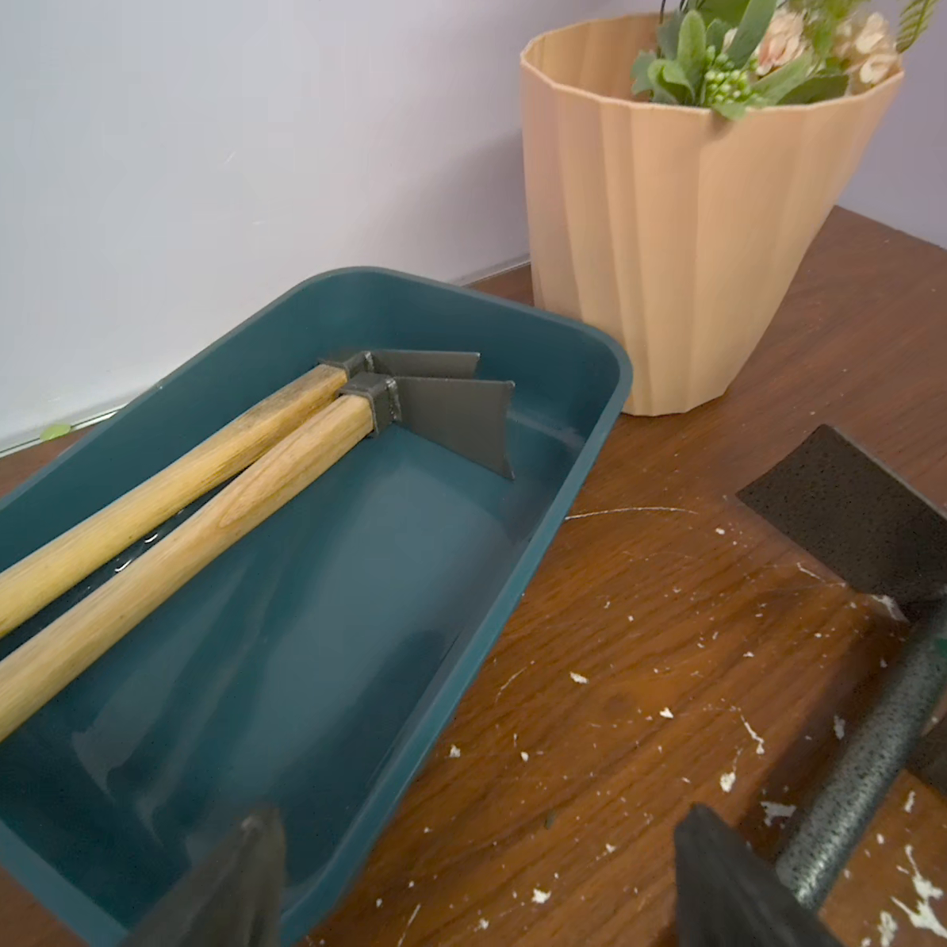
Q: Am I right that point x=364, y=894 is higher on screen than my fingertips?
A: No.
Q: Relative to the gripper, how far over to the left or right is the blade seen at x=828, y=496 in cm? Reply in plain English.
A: To line the gripper up with the blade seen at x=828, y=496, it needs to move 18.6 cm right.
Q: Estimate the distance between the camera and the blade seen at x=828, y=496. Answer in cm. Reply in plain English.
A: The blade seen at x=828, y=496 has a depth from the camera of 27.9 cm.
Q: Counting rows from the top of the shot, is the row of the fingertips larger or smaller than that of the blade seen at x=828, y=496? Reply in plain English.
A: The row number is larger for the fingertips.
